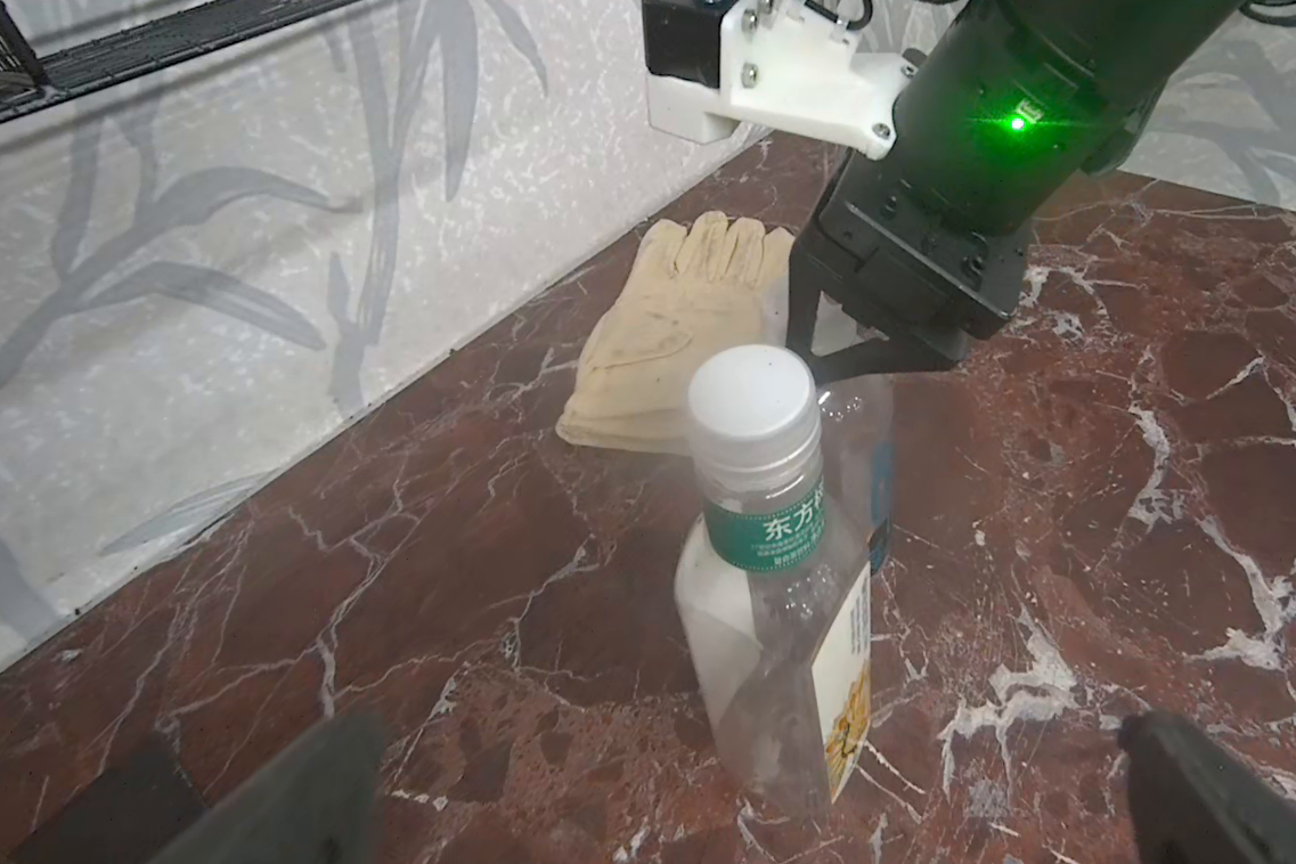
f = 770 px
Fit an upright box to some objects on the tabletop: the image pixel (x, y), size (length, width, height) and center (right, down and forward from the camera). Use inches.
1. clear plastic bottle: [772, 580], [2.4, 1.7, 8.1], [1.9, 2.5, 11.4] in

